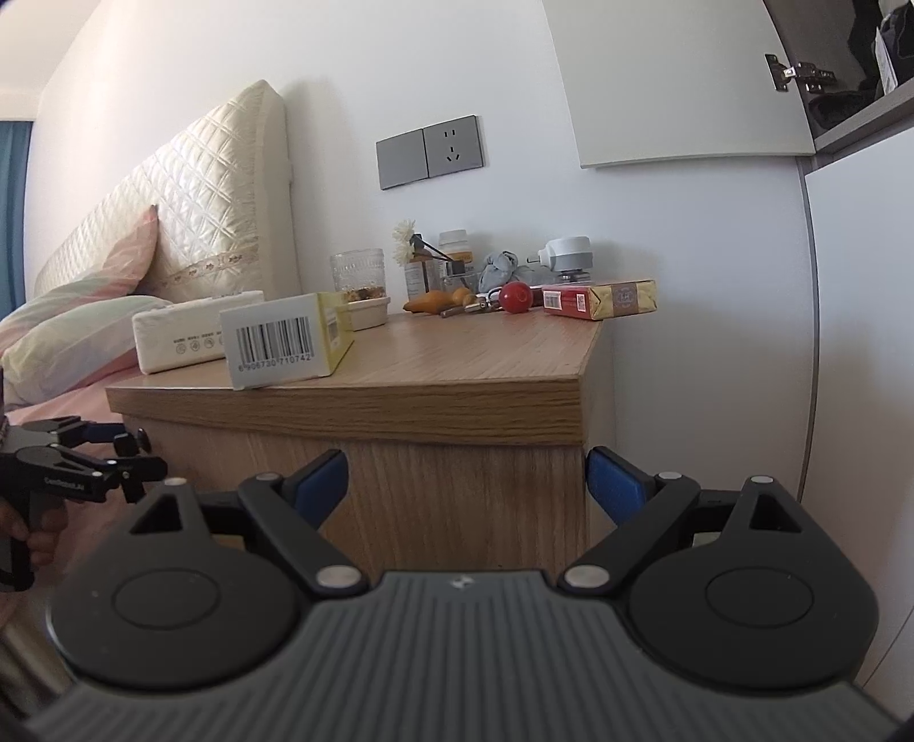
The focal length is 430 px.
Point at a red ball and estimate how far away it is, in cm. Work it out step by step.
Position in the image: (516, 297)
Opposite edges: (498, 297), (533, 297)
Size in pixels = 533 - 498 = 35 px
Real size ≈ 3.2 cm
Distance = focal length * real size / size in pixels = 430 * 3.2 / 35 = 39.3 cm
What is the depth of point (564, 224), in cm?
55.4
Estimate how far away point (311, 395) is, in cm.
17.5
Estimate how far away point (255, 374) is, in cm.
18.2
